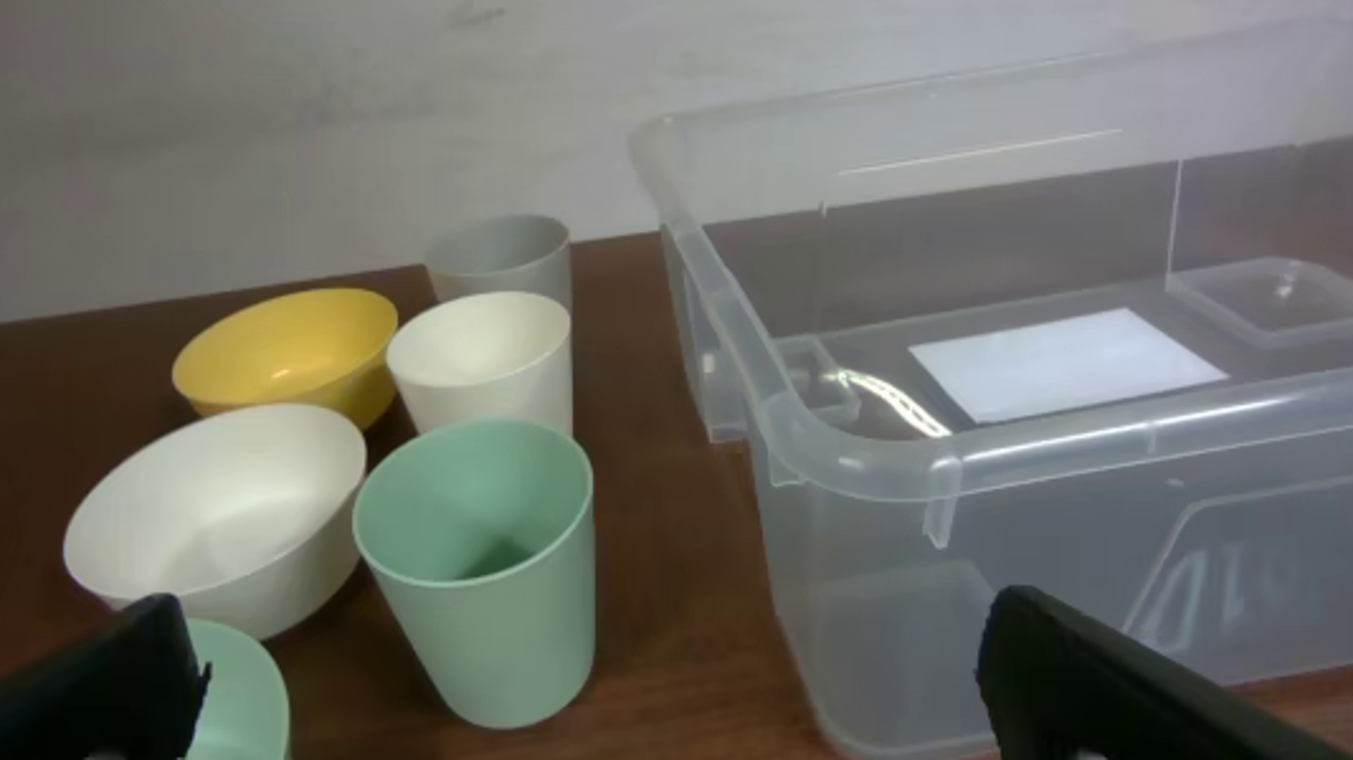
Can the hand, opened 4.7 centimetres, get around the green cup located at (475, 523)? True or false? False.
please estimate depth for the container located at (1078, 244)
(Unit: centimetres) 44.3
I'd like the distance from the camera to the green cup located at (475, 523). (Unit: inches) 11.7
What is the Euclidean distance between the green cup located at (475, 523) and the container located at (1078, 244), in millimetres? 358
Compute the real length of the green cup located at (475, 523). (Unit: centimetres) 9.8
